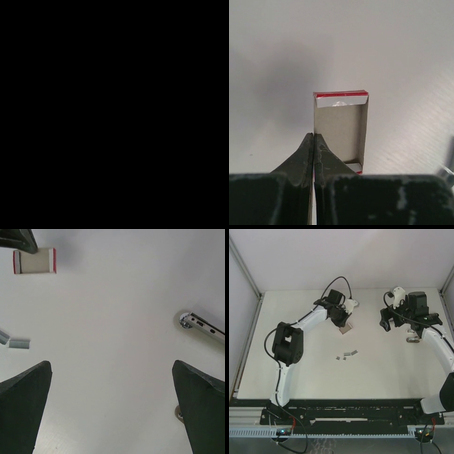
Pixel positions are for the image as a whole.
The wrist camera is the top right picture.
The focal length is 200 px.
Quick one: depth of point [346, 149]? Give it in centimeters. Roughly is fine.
The depth is 16 cm.

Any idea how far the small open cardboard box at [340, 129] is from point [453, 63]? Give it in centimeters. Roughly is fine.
12 cm

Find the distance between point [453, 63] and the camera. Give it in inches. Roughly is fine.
Approximately 8 in.

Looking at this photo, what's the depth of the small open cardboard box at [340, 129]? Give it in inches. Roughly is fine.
Estimated at 6 in.

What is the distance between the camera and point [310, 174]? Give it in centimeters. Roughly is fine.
The camera is 8 cm from point [310, 174].

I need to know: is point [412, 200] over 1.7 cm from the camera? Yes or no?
Yes.

